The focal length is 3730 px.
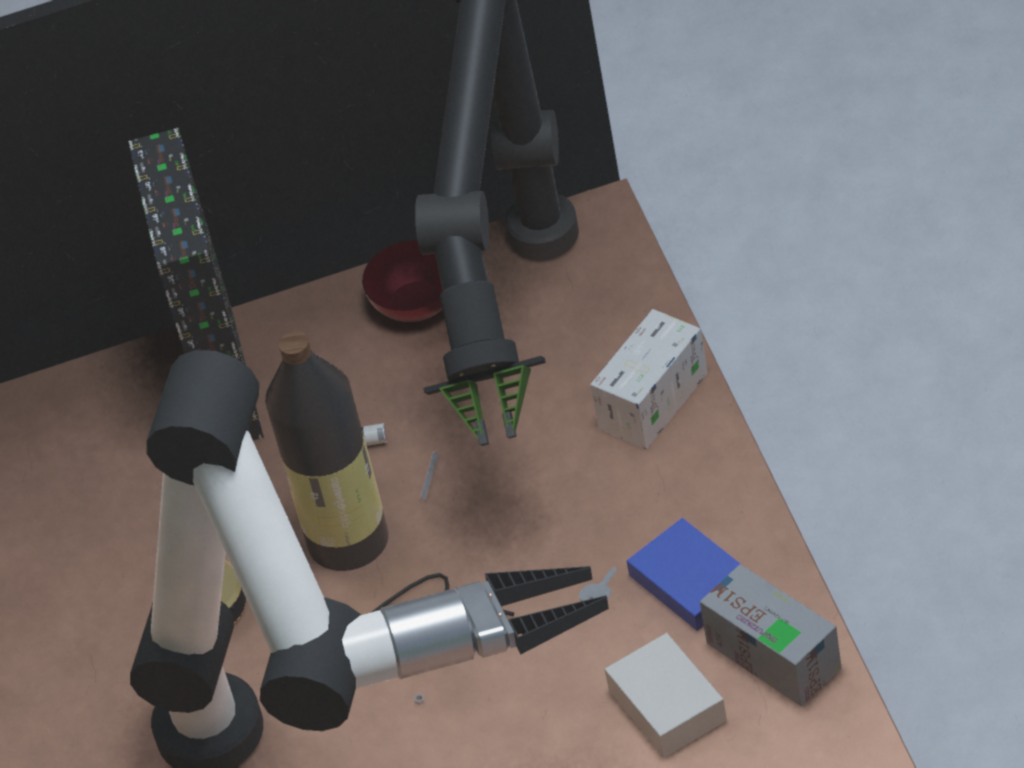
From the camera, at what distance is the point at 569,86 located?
13.918ft

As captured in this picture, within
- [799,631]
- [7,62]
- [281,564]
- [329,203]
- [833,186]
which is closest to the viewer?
[281,564]

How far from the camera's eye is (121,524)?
4007 millimetres

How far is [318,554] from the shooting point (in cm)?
391.3

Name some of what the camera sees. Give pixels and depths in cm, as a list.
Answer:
- box (649,379): 393.7 cm

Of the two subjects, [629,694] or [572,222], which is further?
[572,222]

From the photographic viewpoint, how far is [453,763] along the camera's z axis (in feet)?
12.249

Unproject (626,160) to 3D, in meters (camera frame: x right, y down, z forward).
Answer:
(0.159, -0.311, 5.186)

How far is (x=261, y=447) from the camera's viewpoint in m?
4.052

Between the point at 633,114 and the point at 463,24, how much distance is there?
1.429 m

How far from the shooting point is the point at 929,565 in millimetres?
4639

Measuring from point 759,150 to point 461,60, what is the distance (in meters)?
1.399

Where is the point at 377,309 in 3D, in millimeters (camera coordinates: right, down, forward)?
(-149, -82, 4120)

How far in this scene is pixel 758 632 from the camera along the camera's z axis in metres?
3.699

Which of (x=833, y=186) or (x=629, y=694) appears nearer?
(x=629, y=694)

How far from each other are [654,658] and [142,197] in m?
0.729

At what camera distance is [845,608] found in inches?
181.62

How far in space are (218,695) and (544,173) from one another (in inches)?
29.12
